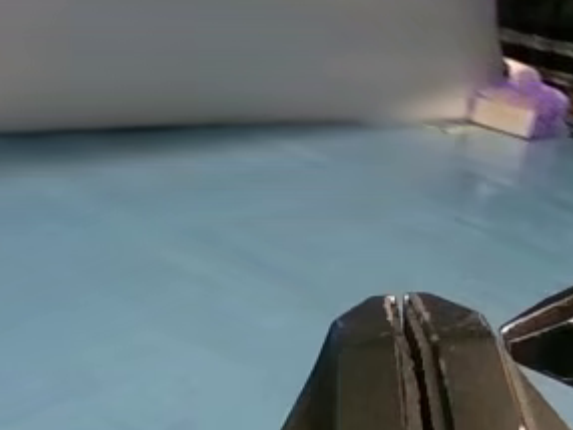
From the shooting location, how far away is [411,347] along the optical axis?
84mm

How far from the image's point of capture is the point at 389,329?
85 mm

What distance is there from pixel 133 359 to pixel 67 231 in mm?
147

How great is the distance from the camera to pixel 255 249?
1.569 ft

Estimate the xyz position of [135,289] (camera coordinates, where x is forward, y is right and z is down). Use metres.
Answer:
(0.405, -0.076, 0.038)

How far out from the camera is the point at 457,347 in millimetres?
81

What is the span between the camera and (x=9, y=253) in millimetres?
423

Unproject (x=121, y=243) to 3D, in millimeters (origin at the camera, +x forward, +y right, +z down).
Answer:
(456, -94, 16)

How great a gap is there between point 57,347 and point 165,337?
48 millimetres

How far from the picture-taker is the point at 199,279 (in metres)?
0.43

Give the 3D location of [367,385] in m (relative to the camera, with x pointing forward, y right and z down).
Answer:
(0.076, 0.008, 0.016)

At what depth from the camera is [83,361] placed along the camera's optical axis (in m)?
0.33

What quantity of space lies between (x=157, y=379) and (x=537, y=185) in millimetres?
522

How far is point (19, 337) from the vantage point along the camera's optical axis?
0.34m

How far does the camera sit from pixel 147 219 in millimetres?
500
